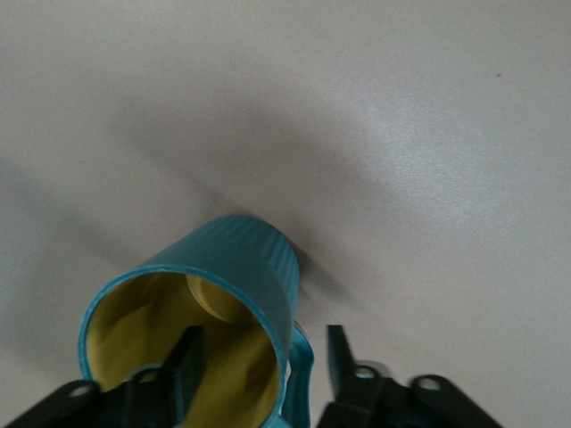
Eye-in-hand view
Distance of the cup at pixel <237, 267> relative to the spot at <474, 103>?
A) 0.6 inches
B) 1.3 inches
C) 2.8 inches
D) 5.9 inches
D
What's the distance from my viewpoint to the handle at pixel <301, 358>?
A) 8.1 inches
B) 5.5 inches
A
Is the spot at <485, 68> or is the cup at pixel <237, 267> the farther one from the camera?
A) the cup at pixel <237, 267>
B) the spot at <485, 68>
B
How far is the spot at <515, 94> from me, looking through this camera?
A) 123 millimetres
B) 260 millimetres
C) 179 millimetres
C
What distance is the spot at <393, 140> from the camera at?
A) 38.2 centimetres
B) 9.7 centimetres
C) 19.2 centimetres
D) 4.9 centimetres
C
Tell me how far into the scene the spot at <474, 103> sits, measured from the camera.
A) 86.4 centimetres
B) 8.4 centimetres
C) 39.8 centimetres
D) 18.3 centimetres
D
